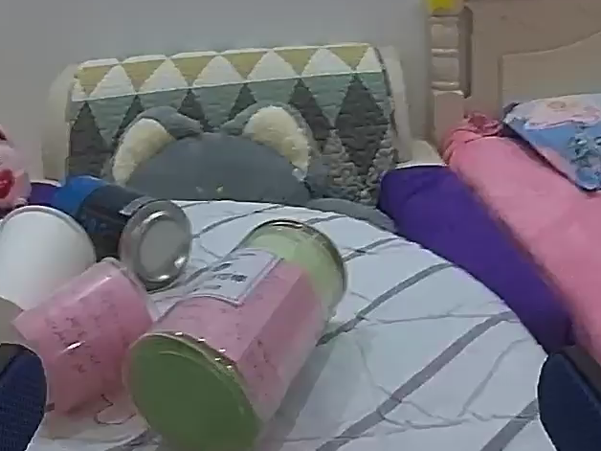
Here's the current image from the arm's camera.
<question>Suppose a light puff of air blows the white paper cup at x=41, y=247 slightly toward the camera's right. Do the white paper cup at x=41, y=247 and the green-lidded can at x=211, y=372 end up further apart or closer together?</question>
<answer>closer together</answer>
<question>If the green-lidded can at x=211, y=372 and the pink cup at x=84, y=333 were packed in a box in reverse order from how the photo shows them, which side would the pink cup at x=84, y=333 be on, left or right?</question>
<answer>right</answer>
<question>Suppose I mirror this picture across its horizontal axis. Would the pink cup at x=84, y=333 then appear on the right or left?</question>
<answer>left</answer>
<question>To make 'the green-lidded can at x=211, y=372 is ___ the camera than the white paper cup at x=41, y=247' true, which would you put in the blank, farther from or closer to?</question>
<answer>closer to</answer>
